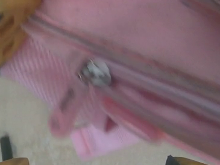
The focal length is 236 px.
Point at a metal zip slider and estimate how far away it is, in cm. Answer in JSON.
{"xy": [94, 73], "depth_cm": 10.9}
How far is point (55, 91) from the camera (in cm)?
12.7
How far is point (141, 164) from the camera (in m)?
0.17
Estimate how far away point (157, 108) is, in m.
0.10
